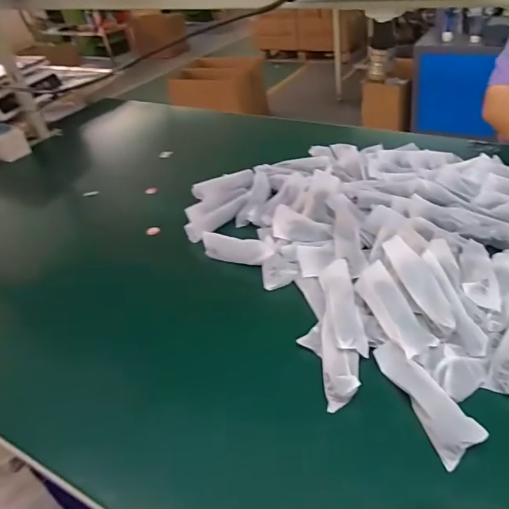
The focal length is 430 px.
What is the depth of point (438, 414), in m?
0.50
